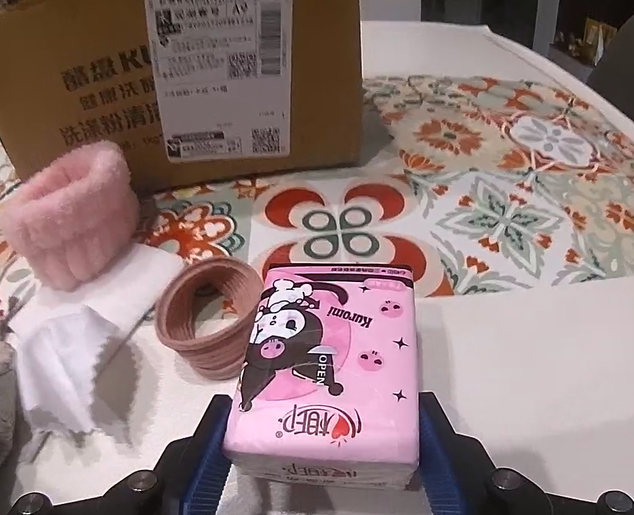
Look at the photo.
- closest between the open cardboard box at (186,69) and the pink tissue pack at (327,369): pink tissue pack
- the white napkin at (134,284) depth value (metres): 0.180
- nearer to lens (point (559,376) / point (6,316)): point (559,376)
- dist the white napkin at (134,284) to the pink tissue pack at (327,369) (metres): 0.119
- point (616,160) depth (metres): 0.251
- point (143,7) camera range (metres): 0.158
